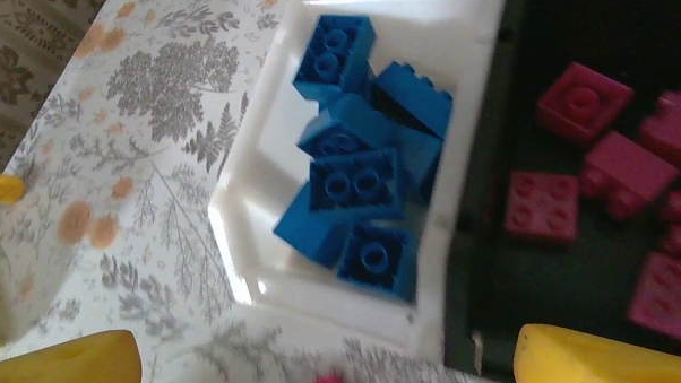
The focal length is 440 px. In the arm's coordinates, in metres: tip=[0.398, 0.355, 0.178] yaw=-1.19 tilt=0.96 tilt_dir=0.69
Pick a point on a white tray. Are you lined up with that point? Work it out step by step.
White tray: at (263, 251)
Spot straight below the gripper: (448, 375)
Error right in the picture ≈ -0.092 m
Error up in the picture ≈ 0.068 m
Picture right, in the arm's axes = (cos(yaw), sin(yaw)) = (cos(-1.19), sin(-1.19)) = (0.372, -0.928)
Picture up, in the arm's axes = (-sin(yaw), cos(yaw)) = (0.928, 0.372)
Move = error right · picture right + error up · picture up = -0.092 · (0.372, -0.928) + 0.068 · (0.928, 0.372) = (0.029, 0.111) m
New position = tip + move = (0.398, 0.355) + (0.029, 0.111) = (0.427, 0.466) m
Distance to move = √(0.029² + 0.111²) = 0.115 m
Lined up (within 0.02 m)? 0.115 ≥ 0.02, so no
